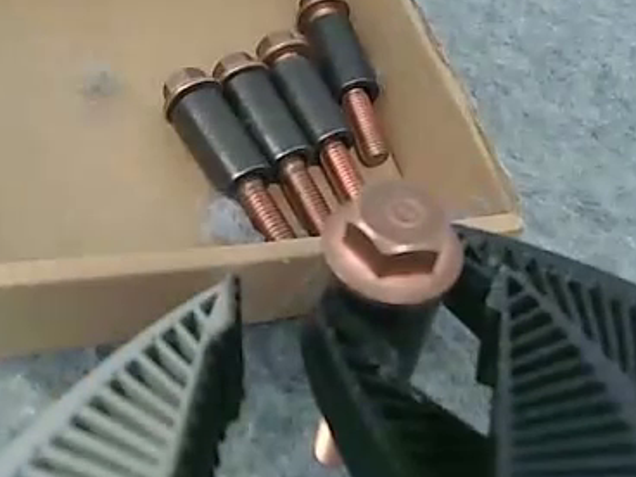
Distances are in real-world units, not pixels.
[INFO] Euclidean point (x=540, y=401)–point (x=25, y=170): 7.7 in
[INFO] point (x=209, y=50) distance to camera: 11.8 in
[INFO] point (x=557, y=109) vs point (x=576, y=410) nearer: point (x=576, y=410)
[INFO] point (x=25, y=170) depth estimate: 9.8 in
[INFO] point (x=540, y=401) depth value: 3.9 in
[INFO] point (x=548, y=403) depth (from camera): 3.9 in
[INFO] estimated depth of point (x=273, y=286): 8.6 in
